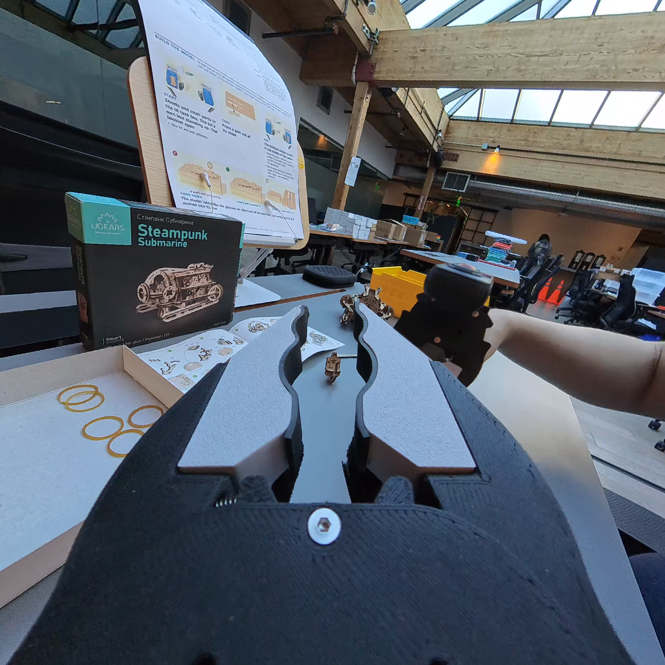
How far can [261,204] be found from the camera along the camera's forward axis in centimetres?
52.6

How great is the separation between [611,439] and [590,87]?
12.186ft

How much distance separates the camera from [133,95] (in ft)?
1.15

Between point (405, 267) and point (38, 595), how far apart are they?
7.634 ft

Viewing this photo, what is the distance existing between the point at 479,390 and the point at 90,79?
451.4 cm

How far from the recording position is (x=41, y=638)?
0.137 feet

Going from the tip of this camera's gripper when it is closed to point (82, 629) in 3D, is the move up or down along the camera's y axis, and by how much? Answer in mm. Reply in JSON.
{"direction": "down", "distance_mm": 57}

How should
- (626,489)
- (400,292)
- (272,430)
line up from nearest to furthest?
1. (272,430)
2. (400,292)
3. (626,489)

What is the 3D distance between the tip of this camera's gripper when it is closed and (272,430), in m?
0.09

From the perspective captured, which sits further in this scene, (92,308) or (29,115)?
(29,115)

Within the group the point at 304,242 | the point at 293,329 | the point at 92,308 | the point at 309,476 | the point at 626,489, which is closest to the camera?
the point at 293,329

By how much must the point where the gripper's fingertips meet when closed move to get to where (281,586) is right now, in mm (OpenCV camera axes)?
(-7, 54, -109)

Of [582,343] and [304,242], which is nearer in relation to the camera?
[582,343]

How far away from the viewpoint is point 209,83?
0.43m

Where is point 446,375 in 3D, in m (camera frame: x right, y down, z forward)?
(0.037, 0.014, 0.090)

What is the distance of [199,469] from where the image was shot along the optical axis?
64 millimetres

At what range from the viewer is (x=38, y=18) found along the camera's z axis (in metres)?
2.64

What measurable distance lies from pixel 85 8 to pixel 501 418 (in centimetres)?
498.1

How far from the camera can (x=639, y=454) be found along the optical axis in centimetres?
177.9

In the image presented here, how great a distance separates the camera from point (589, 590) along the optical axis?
46 millimetres

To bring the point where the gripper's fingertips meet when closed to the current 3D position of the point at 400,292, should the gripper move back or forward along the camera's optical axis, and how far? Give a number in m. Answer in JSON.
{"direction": "forward", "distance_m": 0.557}

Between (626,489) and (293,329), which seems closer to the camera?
(293,329)

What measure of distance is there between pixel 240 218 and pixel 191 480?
50.2 cm

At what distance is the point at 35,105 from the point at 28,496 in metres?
4.25

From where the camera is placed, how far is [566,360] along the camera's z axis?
12.78 inches

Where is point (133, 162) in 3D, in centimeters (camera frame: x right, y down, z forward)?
(-73.8, -62.8, 103.4)

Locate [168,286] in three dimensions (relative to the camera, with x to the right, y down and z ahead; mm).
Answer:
(-210, -59, 358)
